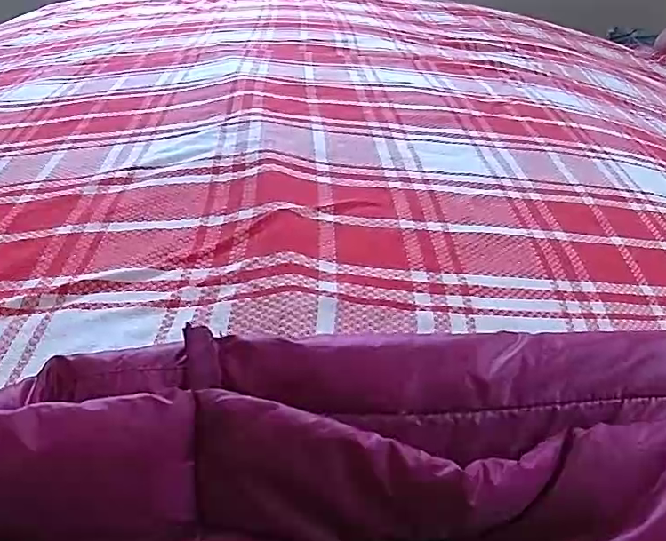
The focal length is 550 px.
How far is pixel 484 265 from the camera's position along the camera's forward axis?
24.2 centimetres

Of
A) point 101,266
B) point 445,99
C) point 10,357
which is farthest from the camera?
point 445,99

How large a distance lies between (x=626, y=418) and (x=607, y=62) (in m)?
0.92

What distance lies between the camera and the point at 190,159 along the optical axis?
0.30 meters

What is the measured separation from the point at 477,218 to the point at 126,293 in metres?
0.17

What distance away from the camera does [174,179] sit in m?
0.28

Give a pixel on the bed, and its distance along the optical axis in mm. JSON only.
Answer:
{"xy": [209, 185], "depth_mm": 278}

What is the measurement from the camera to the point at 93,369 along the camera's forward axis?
0.352 feet

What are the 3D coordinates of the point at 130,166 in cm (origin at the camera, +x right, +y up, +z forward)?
(-11.2, 6.3, 29.8)

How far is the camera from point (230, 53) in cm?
51.9

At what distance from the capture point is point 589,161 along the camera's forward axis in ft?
1.23

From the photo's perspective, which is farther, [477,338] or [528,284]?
[528,284]

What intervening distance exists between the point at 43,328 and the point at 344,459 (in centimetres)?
14.0

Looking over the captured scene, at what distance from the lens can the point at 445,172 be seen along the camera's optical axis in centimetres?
31.7

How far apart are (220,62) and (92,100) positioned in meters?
0.13

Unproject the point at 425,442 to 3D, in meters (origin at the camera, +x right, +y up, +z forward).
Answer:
(0.019, -0.033, 0.105)

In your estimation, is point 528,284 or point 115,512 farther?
point 528,284

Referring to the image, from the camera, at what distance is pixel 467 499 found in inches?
3.77
